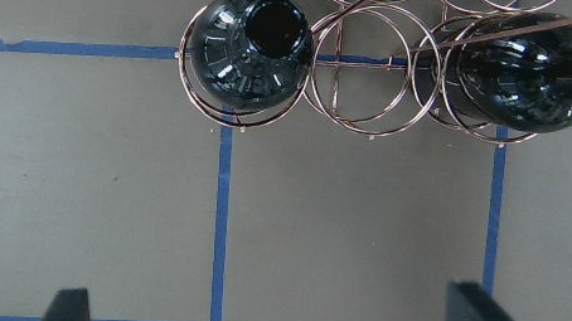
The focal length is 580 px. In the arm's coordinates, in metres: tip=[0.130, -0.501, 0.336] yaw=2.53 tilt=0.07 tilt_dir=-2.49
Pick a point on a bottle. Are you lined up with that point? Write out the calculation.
Bottle: pixel (250, 39)
Going straight down, the gripper lands at: (228, 141)
Offset right in the picture ≈ 0.003 m
Offset up in the picture ≈ 0.074 m
Picture right, in the arm's axes = (cos(yaw), sin(yaw)) = (cos(2.53), sin(2.53)) = (-0.819, 0.574)
Picture up, in the arm's axes = (-sin(yaw), cos(yaw)) = (-0.574, -0.819)
Move = offset right × picture right + offset up × picture up = 0.003 × (-0.819, 0.574) + 0.074 × (-0.574, -0.819) = (-0.045, -0.059) m
New position = tip + move = (0.130, -0.501) + (-0.045, -0.059) = (0.085, -0.560) m
Length of the move = √((-0.045)² + (-0.059)²) = 0.074 m
Lined up (within 0.02 m)? 0.074 ≥ 0.02, so no
